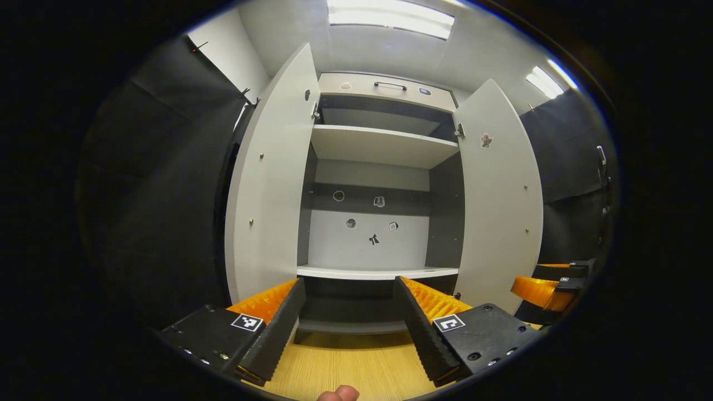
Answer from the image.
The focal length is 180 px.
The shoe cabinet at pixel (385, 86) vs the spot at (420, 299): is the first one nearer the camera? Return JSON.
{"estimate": false}
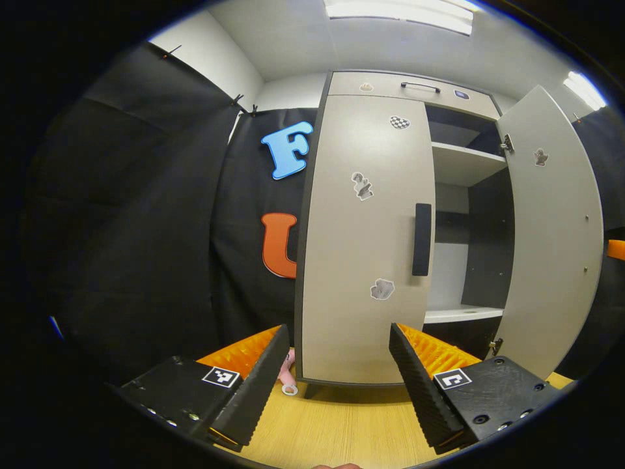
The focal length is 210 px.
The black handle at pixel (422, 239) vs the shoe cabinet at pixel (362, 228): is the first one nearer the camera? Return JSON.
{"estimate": true}
